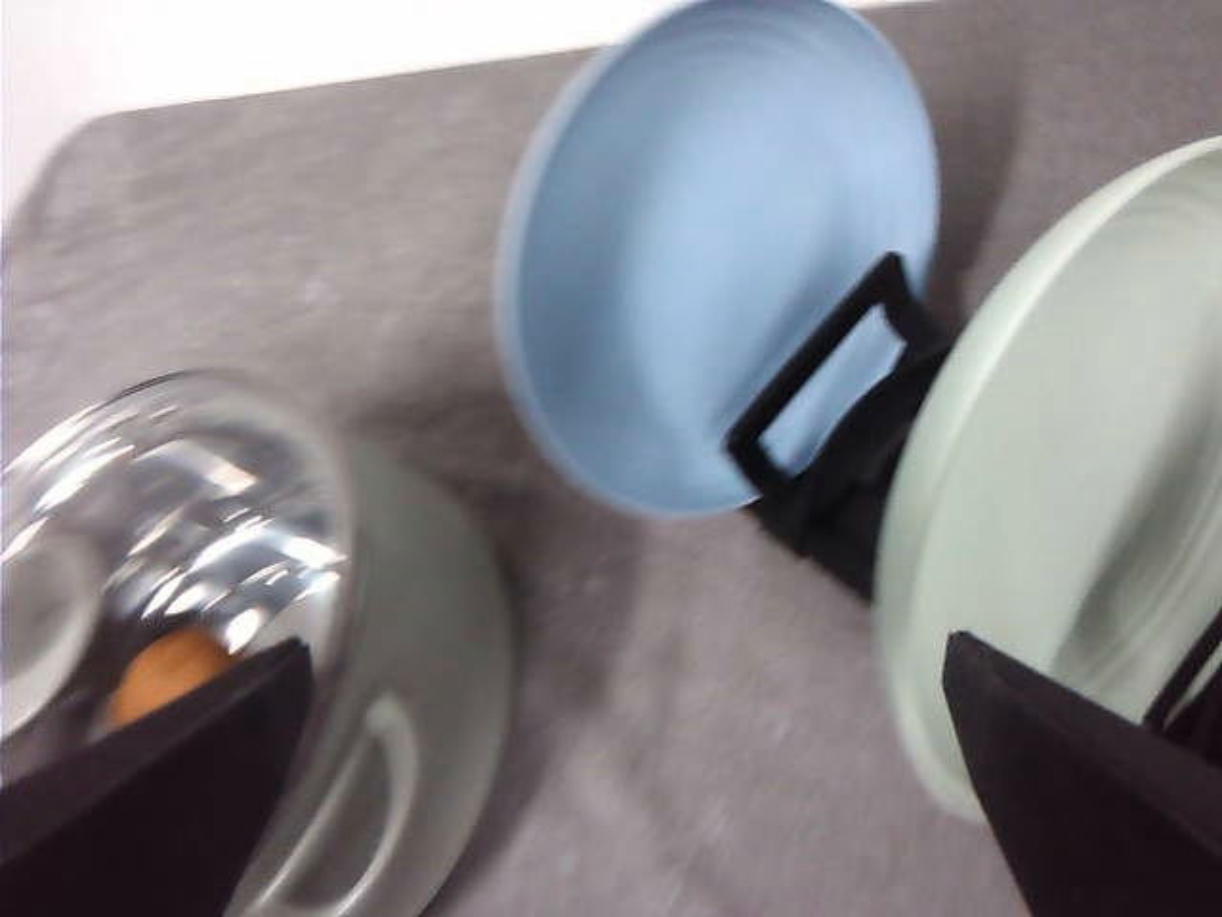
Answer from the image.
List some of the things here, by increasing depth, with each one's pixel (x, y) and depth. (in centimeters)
- light green bowl: [1056, 495]; 26.7 cm
- blue plate: [715, 182]; 33.8 cm
- orange ball: [184, 660]; 36.8 cm
- gray metal pot: [212, 503]; 40.6 cm

